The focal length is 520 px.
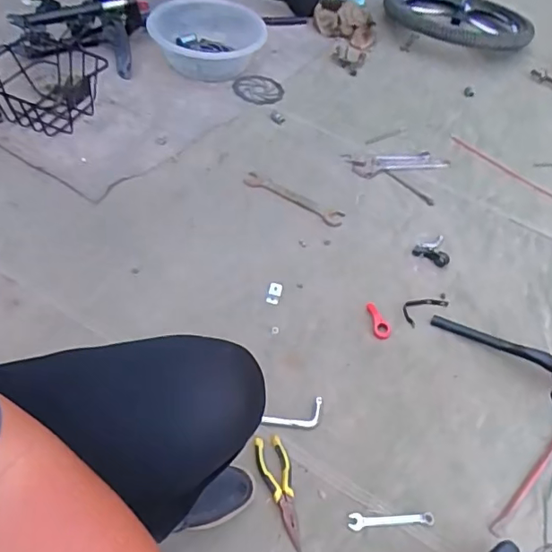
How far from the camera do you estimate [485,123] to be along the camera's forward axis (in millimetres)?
1529

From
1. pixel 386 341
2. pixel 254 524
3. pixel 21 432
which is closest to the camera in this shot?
pixel 21 432

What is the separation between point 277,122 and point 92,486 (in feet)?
4.305

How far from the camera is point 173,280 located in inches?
42.41

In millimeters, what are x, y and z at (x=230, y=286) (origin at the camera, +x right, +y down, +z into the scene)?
(-95, 24, 1092)

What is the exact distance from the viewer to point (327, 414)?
0.918 meters

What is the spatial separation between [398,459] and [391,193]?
70.1 cm

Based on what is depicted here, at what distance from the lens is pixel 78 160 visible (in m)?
1.341

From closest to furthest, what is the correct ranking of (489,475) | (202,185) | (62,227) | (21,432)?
(21,432) → (489,475) → (62,227) → (202,185)

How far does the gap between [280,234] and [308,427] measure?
476 mm

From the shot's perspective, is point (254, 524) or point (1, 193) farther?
point (1, 193)

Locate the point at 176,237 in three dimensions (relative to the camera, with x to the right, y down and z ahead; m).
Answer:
(-0.217, -0.082, 1.155)

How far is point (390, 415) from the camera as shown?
933 millimetres

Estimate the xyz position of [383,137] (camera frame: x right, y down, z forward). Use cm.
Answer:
(29.0, -36.7, 145.1)

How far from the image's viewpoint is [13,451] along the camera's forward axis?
26.2 cm

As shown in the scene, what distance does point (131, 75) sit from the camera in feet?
5.287

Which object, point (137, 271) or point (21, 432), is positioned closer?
point (21, 432)

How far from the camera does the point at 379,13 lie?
1720 millimetres

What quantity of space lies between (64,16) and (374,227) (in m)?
1.160

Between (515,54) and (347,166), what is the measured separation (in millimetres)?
739

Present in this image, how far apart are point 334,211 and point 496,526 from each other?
2.462 ft

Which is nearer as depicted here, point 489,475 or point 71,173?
point 489,475

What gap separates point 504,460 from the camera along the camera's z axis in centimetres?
89.6
